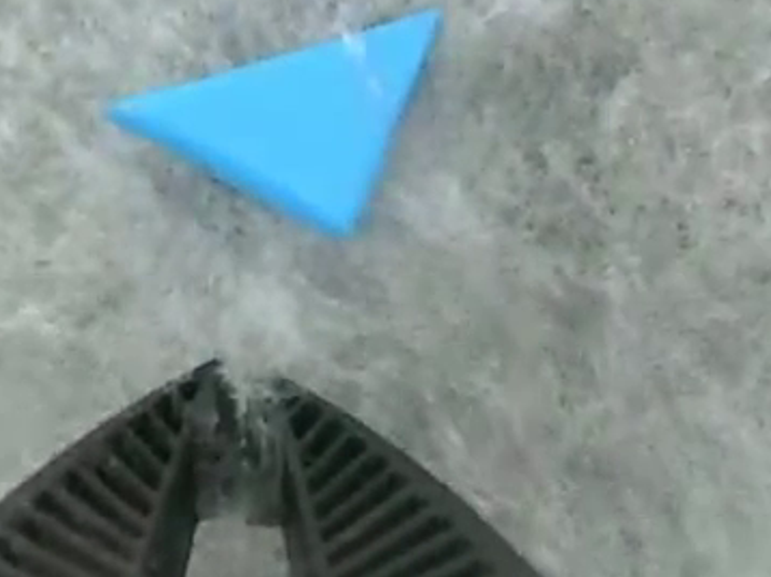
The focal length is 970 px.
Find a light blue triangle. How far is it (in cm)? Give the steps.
Location: (293, 117)
Edge pixels: (273, 56), (323, 229)
Size in the image = sqrt((323 - 273)**2 + (229 - 56)**2) = 180 px
Real size ~ 2.3 cm
Distance = focal length * real size / size in the image = 970 * 2.3 / 180 = 12.4 cm
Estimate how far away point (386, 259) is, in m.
0.138
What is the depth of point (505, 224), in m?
0.142
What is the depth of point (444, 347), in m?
0.140
